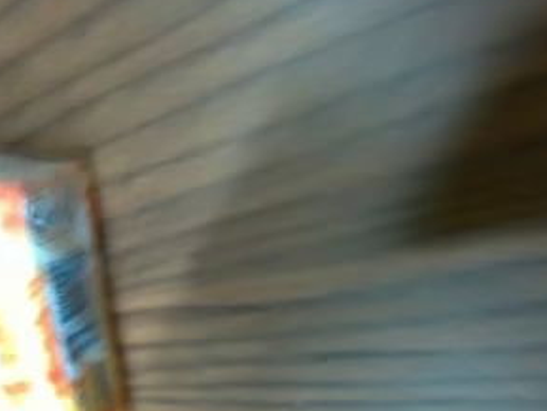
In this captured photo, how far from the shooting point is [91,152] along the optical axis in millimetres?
138

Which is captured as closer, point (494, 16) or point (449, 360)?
point (494, 16)

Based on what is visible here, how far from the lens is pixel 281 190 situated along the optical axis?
0.129 m

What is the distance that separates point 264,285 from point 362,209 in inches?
1.10

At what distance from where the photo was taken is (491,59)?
0.366ft

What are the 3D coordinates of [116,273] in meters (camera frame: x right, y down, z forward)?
(-0.038, 0.017, 0.146)

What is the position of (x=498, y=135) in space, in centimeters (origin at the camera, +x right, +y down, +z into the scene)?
(3.9, -1.2, 11.5)

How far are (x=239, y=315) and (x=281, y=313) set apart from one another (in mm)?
10

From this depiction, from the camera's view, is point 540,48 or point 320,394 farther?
point 320,394

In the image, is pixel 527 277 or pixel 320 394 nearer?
pixel 527 277

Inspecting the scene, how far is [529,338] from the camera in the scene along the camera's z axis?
4.89 inches

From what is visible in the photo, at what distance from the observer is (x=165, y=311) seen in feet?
0.477

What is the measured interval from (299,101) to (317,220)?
2.4cm

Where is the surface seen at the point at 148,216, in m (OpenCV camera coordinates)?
(-0.029, 0.003, 0.139)

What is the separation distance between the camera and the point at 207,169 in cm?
13.2

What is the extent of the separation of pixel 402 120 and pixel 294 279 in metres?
0.040

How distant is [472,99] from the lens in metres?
0.114

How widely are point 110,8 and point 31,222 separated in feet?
0.154

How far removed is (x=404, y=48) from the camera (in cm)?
11.5

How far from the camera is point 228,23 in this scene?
0.121 metres

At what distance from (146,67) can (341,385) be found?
8.2cm
